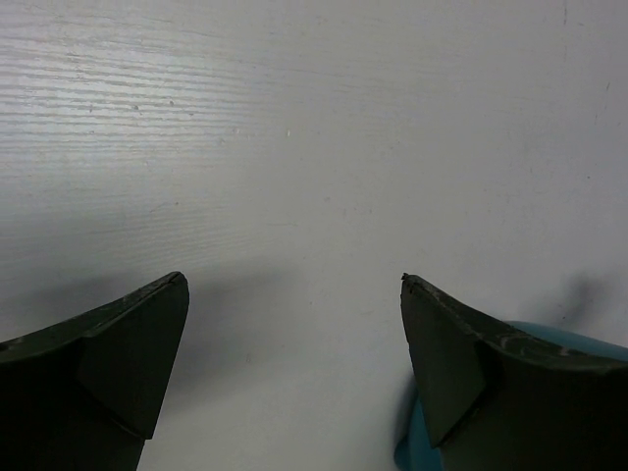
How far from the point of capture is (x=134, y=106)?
201 mm

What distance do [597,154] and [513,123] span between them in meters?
0.183

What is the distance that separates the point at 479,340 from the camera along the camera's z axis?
3.23 inches

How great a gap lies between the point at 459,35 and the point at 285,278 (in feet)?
0.805

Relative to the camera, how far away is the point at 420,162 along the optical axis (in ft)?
1.031

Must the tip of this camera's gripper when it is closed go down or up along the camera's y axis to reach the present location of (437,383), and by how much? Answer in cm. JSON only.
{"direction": "down", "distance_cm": 2.3}

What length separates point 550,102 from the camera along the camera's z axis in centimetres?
39.9

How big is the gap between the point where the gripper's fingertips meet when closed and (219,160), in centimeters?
11.2

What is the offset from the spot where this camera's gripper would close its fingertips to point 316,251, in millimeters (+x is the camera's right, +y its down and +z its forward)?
(12, -8, 126)

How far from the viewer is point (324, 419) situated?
304 mm

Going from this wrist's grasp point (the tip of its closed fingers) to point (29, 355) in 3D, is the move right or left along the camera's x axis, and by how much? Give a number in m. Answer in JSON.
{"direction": "left", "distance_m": 0.045}

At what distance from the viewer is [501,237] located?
39.0cm

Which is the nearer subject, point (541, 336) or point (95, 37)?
point (95, 37)

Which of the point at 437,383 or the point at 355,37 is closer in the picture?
the point at 437,383

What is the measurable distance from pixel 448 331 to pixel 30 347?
3.68 inches

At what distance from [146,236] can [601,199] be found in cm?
54.7

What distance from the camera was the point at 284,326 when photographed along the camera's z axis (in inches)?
10.66

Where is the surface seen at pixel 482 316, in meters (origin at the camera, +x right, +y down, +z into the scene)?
(0.044, 0.020, 0.097)

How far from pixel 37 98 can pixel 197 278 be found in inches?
4.76

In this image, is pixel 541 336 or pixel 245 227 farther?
pixel 541 336

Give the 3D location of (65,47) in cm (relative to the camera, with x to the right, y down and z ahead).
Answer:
(-11.5, -9.1, 18.1)

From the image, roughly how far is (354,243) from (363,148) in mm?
71

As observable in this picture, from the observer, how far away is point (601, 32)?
0.429 meters

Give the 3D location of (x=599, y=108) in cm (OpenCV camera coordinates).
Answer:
(34.8, -15.6, 45.3)

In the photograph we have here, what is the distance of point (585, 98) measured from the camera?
43.3 cm

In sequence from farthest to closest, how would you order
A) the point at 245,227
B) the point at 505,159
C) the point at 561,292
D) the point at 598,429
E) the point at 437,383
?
the point at 561,292 → the point at 505,159 → the point at 245,227 → the point at 437,383 → the point at 598,429

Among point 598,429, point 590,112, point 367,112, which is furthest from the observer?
point 590,112
